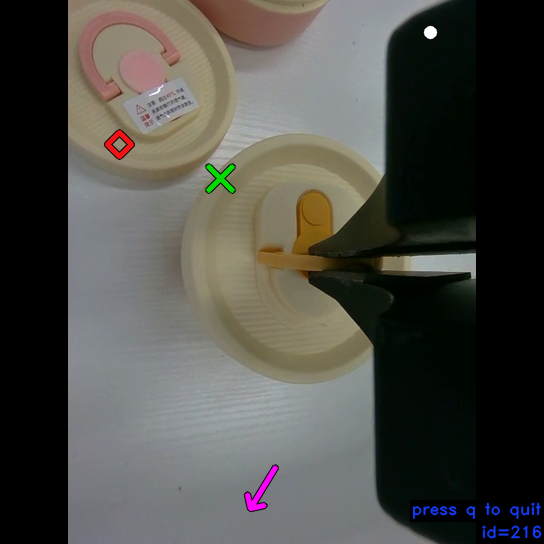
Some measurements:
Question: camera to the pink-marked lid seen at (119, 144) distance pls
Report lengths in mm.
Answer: 188 millimetres.

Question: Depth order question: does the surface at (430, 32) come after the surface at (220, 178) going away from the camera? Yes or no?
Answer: No.

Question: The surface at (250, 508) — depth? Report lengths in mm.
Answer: 228 millimetres.

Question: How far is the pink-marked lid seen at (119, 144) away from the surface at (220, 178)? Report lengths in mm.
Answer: 93 millimetres.

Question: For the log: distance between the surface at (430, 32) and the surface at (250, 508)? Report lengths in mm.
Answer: 275 millimetres.

